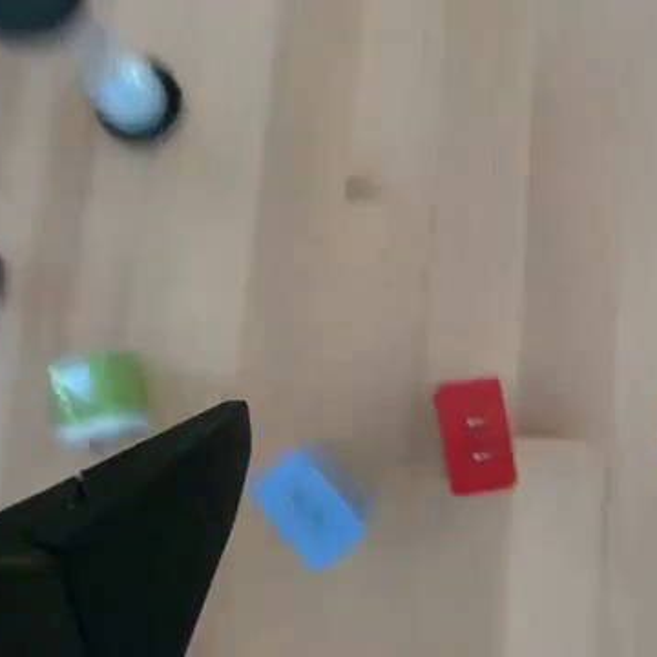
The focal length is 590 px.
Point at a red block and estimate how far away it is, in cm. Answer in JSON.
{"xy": [469, 400], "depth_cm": 24.5}
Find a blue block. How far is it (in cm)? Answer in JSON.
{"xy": [298, 493], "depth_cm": 24.1}
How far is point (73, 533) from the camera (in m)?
0.061
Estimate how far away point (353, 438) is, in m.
0.297
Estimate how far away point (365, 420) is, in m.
0.297
